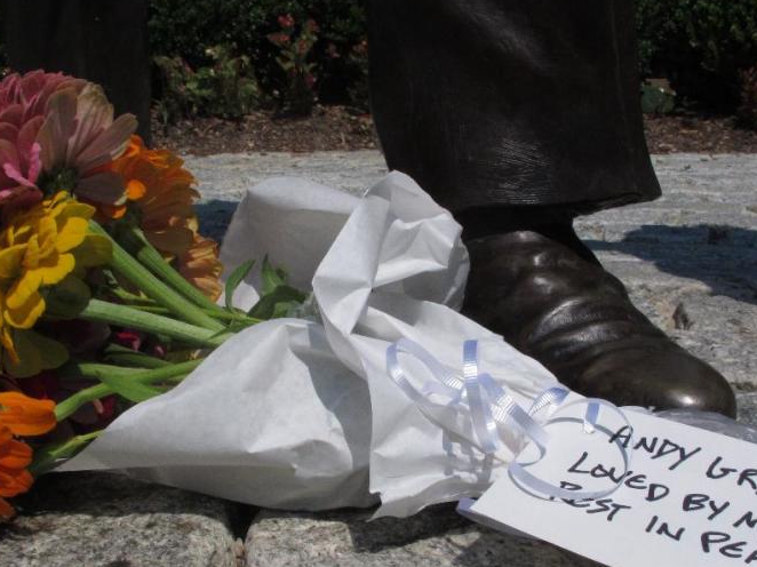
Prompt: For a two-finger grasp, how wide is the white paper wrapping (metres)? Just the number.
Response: 0.215

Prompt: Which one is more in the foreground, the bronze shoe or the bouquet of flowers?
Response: bouquet of flowers

